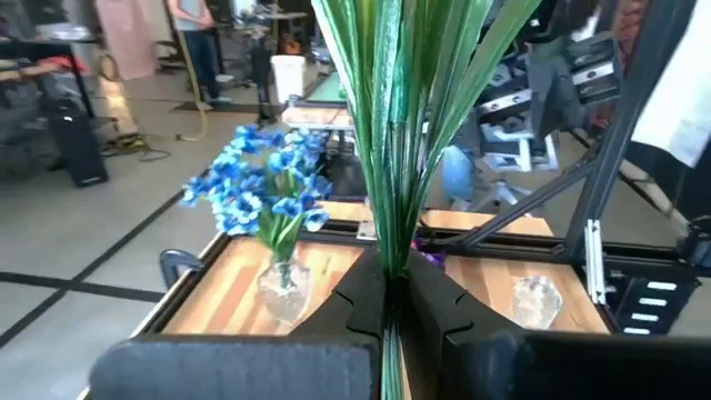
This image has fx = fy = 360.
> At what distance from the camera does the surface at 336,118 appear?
68.7 inches
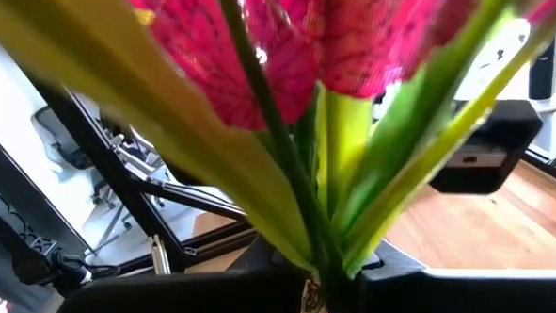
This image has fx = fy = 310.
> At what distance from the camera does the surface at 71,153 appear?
119.7 inches
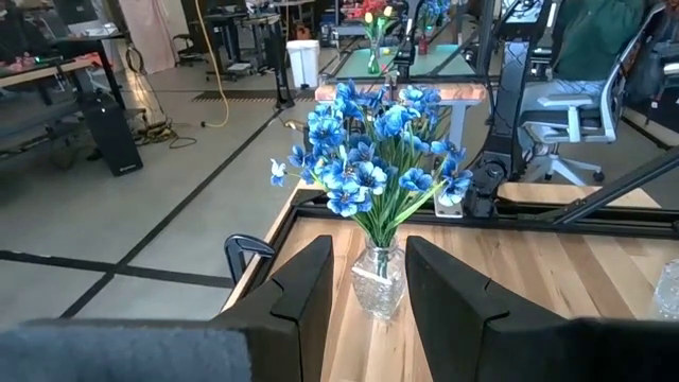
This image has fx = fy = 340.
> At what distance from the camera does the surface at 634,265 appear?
21.4 inches
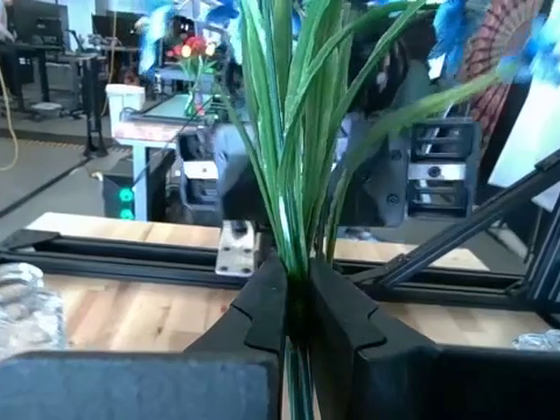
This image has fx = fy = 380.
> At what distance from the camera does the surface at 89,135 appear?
157.9 inches
